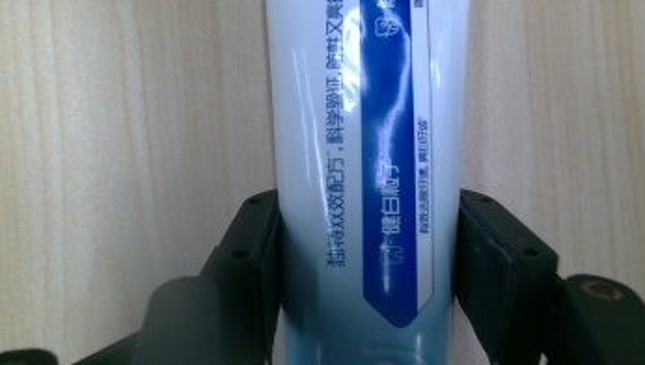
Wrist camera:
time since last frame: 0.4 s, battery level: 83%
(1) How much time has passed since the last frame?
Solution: 0.4 seconds have passed since the last frame.
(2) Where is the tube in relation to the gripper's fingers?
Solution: The tube is between the two black gripper fingers.
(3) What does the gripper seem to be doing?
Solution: It seems to be grasping a tube, either to pick it up or to put it down.
(4) What depth would a depth sensor at the camera report for the toothpaste tube at (362, 161)?
Solution: Roughly 7.3cm
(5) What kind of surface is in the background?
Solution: A light wood-grain surface
